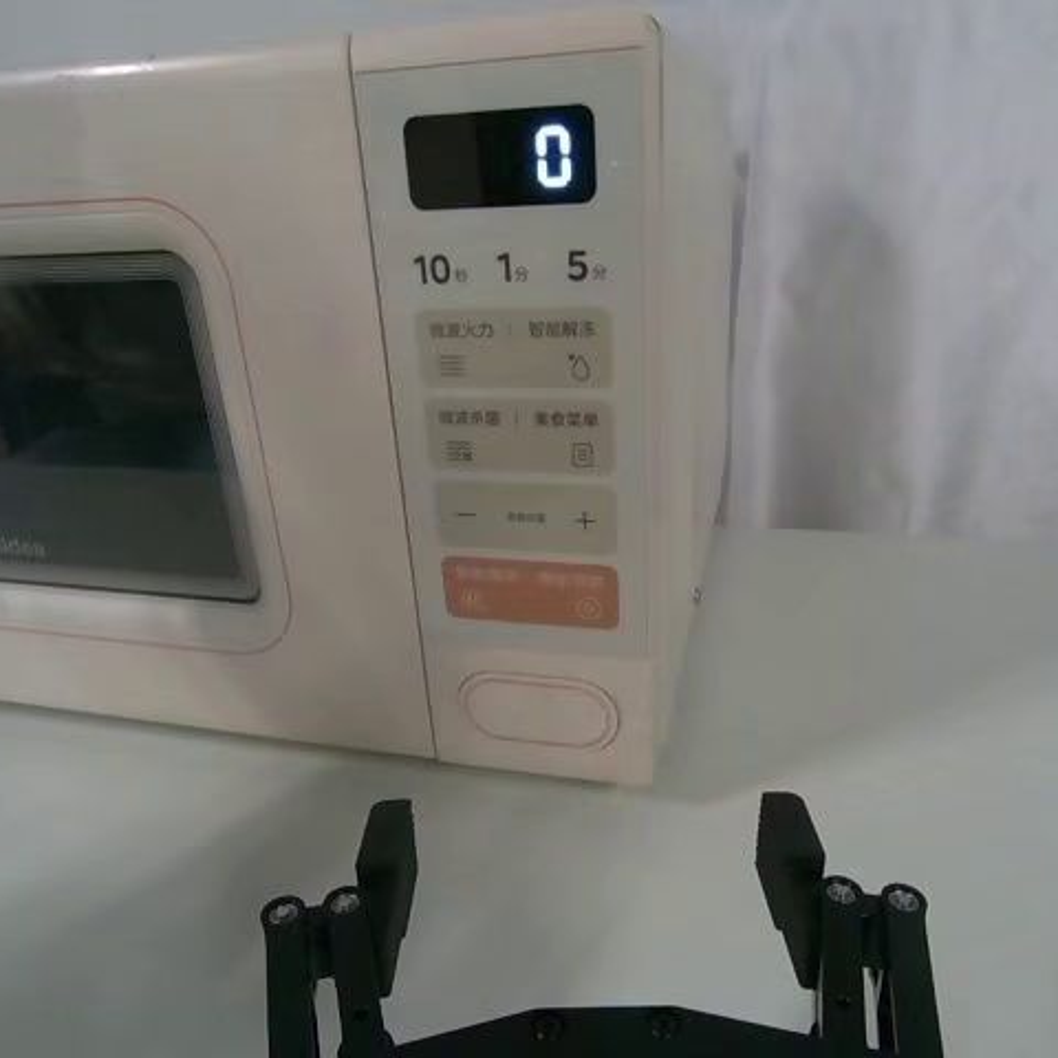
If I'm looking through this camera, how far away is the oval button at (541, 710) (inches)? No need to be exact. roughly 12 inches
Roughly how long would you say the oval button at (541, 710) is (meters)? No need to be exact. roughly 0.06 meters
